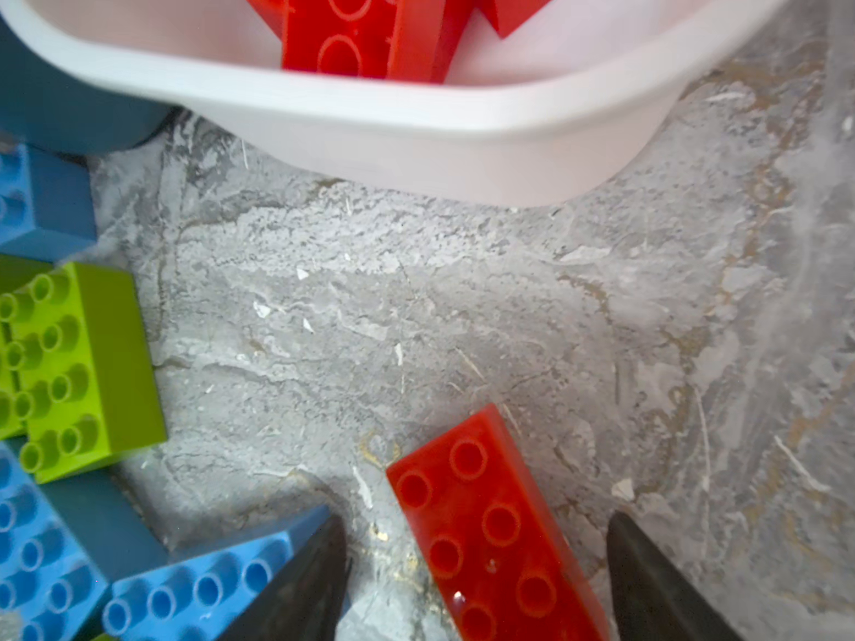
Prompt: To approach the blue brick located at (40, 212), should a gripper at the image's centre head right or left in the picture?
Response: Left.

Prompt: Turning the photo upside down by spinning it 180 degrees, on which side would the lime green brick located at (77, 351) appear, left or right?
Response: Right.

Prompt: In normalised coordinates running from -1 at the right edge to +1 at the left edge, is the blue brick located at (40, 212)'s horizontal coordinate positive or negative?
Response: Positive.

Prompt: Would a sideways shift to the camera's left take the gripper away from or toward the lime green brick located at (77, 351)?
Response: Toward.

